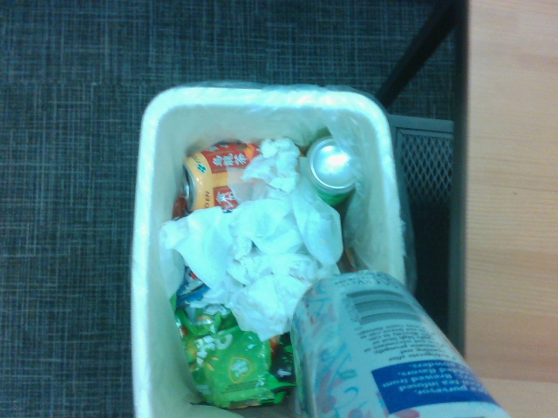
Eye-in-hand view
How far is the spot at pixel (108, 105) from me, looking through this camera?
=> 88.9cm
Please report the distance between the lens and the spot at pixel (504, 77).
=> 41.4cm
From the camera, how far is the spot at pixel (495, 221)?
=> 40.3cm
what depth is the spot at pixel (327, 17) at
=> 92.8cm
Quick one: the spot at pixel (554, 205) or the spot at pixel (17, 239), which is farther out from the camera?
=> The spot at pixel (17, 239)
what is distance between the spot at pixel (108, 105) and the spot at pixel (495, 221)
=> 68.7cm
